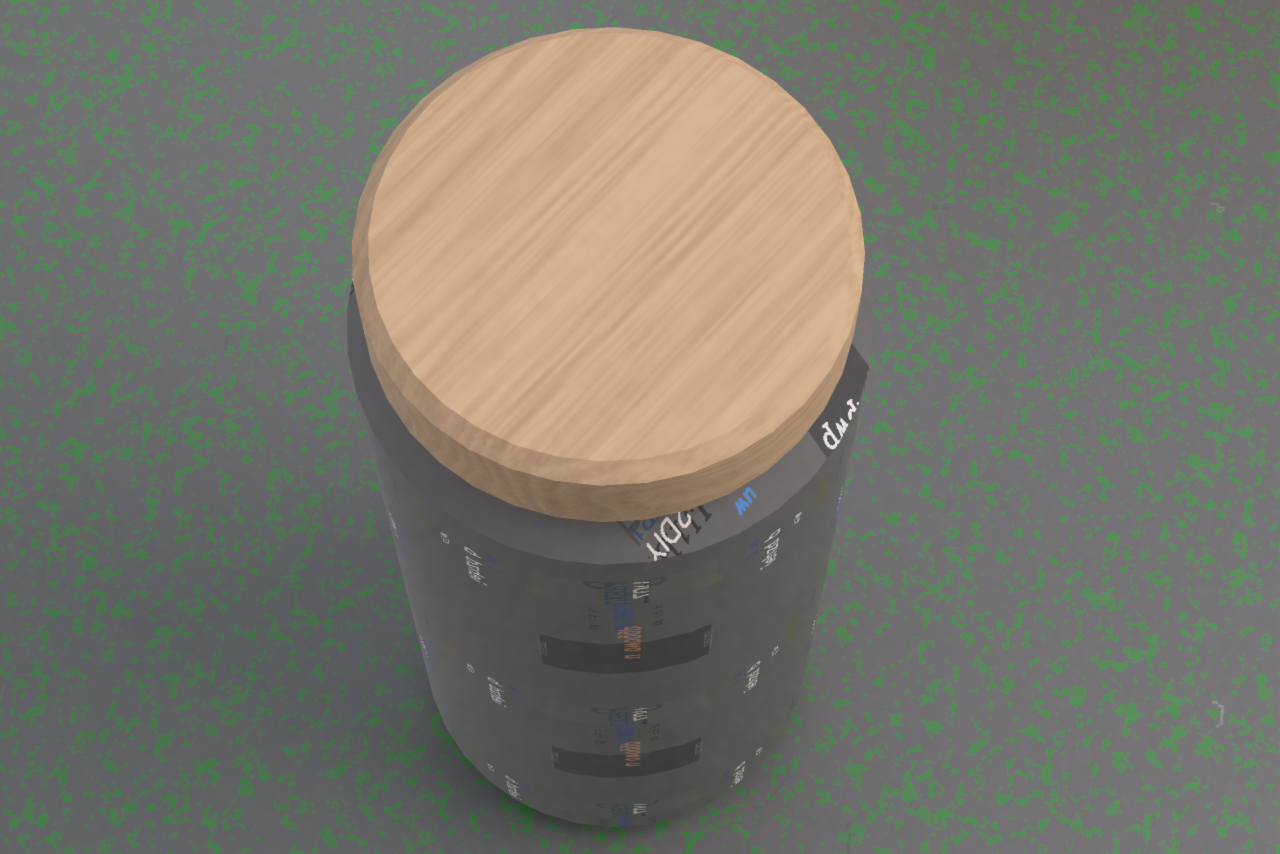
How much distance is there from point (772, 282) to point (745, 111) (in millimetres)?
22

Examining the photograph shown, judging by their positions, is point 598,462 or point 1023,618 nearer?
point 598,462

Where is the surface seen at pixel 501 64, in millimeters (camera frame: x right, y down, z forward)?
(-16, -42, 287)

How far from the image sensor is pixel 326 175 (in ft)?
1.473

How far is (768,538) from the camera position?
294 millimetres

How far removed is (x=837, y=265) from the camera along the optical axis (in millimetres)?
277

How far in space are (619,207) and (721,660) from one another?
0.246 feet

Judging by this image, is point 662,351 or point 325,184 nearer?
point 662,351

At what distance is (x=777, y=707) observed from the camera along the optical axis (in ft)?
1.240

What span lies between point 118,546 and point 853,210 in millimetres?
185

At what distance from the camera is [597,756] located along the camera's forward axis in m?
0.359

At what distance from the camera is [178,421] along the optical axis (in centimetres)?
43.0

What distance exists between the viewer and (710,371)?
0.272 metres

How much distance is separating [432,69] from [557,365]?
0.646ft

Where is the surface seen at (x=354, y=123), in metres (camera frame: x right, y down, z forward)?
(-0.052, -0.055, 0.453)

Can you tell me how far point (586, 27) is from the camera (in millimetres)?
461

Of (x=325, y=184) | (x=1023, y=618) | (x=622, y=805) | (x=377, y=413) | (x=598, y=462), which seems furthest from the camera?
(x=325, y=184)
